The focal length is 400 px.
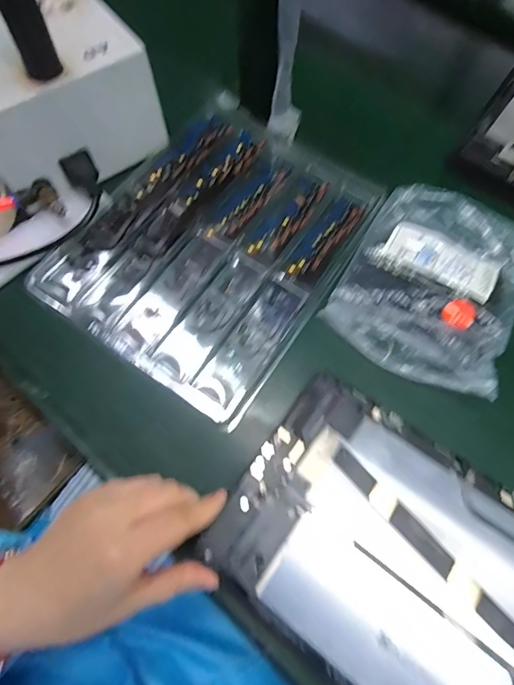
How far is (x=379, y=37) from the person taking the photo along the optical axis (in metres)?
0.864

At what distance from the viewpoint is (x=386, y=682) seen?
0.226 m

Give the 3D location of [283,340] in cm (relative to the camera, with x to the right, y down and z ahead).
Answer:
(2.2, -0.2, 33.5)

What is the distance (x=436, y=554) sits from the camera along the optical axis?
0.251m

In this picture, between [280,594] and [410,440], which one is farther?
[410,440]

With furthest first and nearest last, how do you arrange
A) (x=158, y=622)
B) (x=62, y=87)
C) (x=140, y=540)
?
1. (x=158, y=622)
2. (x=62, y=87)
3. (x=140, y=540)

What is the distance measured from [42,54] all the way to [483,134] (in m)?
0.416

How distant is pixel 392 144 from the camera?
1056 millimetres

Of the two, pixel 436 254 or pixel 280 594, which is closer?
pixel 280 594

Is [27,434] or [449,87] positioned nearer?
[27,434]

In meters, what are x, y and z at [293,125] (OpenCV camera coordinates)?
(0.039, -0.231, 0.418)

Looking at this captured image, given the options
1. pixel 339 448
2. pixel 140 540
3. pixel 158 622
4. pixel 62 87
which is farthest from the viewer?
pixel 158 622

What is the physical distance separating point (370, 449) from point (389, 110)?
1017 millimetres

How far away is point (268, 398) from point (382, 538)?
4.98 inches

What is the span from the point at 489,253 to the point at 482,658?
29.4 cm

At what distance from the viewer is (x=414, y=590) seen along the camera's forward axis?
243 mm

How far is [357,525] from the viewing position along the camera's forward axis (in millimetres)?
258

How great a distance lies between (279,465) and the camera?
27.5 cm

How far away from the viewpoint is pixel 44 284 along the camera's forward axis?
0.358 meters

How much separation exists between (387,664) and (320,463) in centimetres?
11.0

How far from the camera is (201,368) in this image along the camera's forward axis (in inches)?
12.76

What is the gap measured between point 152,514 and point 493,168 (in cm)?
43.2

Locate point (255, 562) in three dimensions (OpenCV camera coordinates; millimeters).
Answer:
(-1, 133, 250)
